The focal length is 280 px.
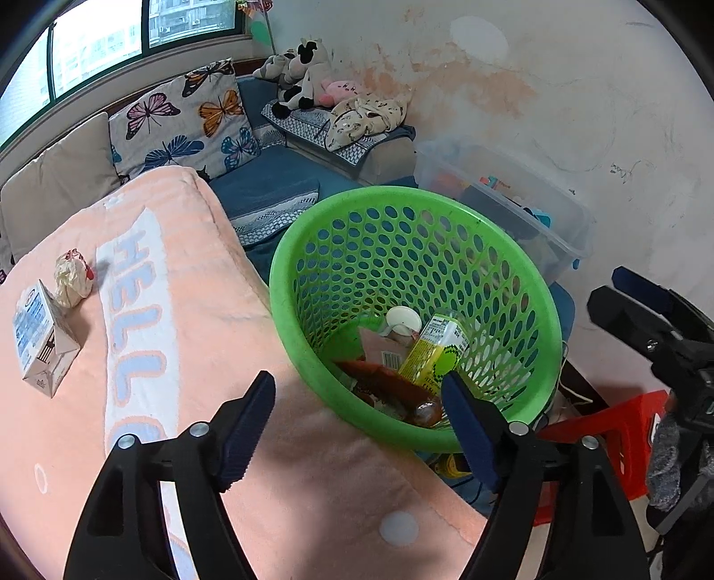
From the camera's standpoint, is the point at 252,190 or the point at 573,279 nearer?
the point at 573,279

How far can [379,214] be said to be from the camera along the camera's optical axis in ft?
0.979

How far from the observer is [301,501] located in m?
0.121

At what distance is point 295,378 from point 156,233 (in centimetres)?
23.3

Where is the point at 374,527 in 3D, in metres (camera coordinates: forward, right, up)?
(0.115, 0.010, -0.124)

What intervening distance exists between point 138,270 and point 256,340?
16.0 centimetres

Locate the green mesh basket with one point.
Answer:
(513, 268)

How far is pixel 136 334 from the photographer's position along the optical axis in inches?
6.60

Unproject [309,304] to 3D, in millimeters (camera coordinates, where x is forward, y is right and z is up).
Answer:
(297, -50, -2)

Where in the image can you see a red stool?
(620, 428)

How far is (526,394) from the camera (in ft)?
0.589

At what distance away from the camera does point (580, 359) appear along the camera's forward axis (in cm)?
72.9

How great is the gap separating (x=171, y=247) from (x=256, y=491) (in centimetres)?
23.2

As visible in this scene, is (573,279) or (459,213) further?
(573,279)

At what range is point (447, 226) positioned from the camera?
0.311 metres

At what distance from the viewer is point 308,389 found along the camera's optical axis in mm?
158

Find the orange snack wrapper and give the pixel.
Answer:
(388, 388)

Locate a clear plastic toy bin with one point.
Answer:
(504, 201)

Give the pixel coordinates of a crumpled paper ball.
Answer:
(72,277)

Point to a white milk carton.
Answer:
[38,339]

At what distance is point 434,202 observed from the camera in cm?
29.6

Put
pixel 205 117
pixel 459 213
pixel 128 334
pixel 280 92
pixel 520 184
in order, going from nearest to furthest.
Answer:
pixel 128 334 → pixel 459 213 → pixel 520 184 → pixel 205 117 → pixel 280 92

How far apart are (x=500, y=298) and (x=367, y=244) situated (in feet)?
0.571
